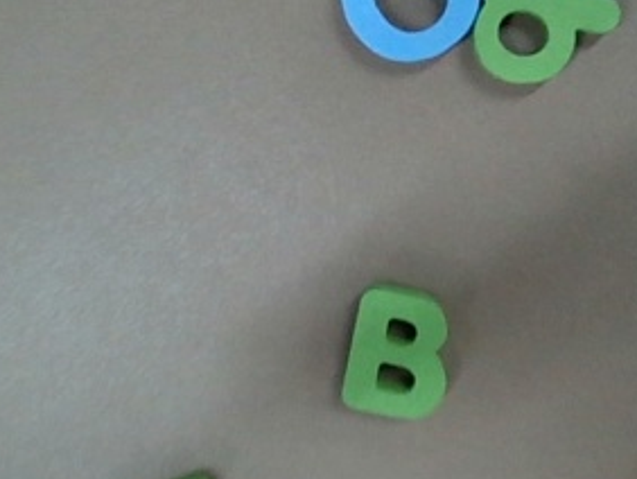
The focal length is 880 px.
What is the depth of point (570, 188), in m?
0.22
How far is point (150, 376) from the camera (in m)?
0.23
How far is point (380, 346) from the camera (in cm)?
21.7
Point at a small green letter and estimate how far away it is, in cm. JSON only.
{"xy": [394, 378], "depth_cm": 22.4}
